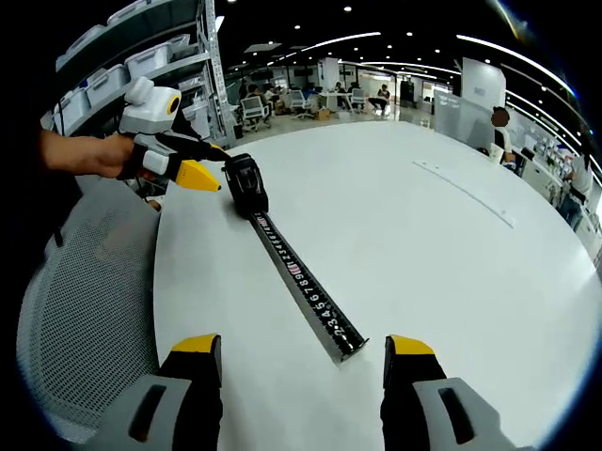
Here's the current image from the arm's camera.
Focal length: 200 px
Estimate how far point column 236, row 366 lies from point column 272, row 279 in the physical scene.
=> Roughly 99 millimetres.
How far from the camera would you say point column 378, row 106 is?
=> Roughly 4034 millimetres.
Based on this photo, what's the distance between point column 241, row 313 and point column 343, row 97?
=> Roughly 5536 millimetres.
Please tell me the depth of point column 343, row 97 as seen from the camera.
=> Roughly 4102 millimetres.
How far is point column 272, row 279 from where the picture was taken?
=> Roughly 208 millimetres.
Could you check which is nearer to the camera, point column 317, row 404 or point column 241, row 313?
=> Point column 317, row 404.
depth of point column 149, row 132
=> Roughly 157 millimetres.
